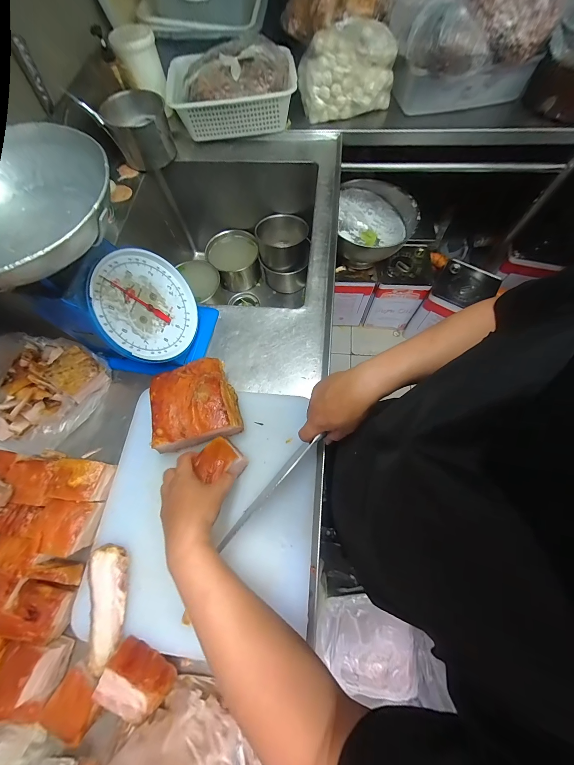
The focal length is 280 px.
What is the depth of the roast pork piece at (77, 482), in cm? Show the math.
Endpoints: (47, 467), (114, 473)
Physical span: about 11.6 cm
Span in pixels = sqrt((114 - 47)^2 + (473 - 467)^2) = 67 px
Depth = focal length * physical span / span in pixels = 280 * 11.6 / 67 = 48.5 cm
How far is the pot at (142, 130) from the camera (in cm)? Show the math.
Endpoints: (123, 90), (159, 170)
Physical span: about 25.1 cm
Span in pixels = sqrt((159 - 123)^2 + (170 - 90)^2) = 88 px
Depth = focal length * physical span / span in pixels = 280 * 25.1 / 88 = 79.9 cm
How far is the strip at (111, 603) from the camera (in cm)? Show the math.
Endpoints: (106, 544), (98, 677)
Physical span: about 18.9 cm
Span in pixels = sqrt((106 - 98)^2 + (677 - 544)^2) = 133 px
Depth = focal length * physical span / span in pixels = 280 * 18.9 / 133 = 39.8 cm
